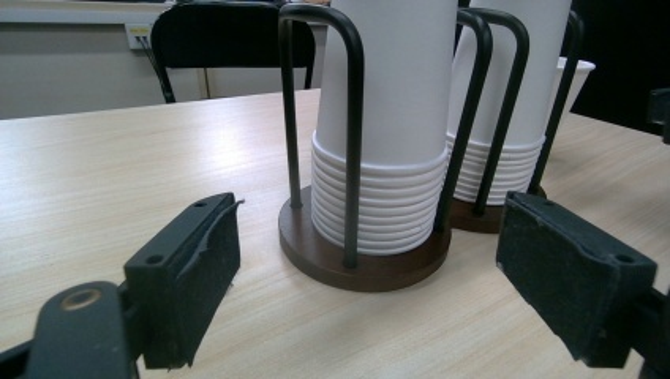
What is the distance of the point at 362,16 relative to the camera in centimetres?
14.0

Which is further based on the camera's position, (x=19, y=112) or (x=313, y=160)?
(x=19, y=112)

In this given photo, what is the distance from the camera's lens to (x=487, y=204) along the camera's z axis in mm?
235

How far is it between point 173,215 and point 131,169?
0.293 ft

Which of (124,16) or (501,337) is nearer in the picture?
(501,337)

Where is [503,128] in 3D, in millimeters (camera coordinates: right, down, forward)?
(97, -35, 198)

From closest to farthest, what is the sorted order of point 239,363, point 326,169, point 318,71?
point 239,363, point 326,169, point 318,71

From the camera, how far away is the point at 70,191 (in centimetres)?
25.4

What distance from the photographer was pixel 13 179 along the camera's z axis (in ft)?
0.872

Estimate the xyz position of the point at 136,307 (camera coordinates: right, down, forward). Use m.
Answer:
(-0.038, 0.022, 0.064)

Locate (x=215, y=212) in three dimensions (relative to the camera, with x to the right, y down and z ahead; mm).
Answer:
(-31, 6, 88)

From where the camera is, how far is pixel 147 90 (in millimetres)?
1334

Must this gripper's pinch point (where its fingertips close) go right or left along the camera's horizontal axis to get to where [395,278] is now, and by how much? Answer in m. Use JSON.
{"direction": "right", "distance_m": 0.022}

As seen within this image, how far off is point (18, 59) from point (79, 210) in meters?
1.300

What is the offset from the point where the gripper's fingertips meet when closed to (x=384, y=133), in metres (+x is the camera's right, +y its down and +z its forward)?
(0.013, -0.033, 0.043)

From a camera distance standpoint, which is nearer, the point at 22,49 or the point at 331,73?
the point at 331,73

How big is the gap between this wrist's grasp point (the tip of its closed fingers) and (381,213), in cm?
6.3

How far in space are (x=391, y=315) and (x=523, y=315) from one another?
66 mm

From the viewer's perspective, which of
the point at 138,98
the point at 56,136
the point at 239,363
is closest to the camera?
the point at 239,363

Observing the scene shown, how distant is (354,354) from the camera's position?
5.82 inches

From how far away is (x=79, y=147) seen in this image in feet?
1.063

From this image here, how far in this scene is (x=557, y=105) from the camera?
0.760 feet

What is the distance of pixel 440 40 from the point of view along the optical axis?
0.147 m

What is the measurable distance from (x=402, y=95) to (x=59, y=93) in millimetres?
1482

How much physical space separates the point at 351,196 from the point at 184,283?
9.8cm

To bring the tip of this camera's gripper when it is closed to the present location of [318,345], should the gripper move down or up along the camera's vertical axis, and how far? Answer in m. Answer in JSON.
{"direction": "down", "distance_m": 0.061}

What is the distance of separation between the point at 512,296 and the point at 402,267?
0.060 meters
